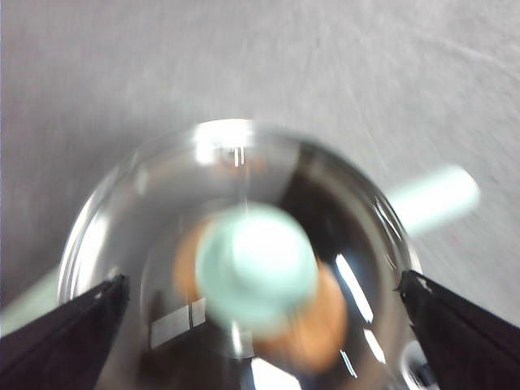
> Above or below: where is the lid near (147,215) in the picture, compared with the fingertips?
Above
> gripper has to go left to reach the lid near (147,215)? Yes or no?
Yes
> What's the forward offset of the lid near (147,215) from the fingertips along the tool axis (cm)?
About 6.0 cm
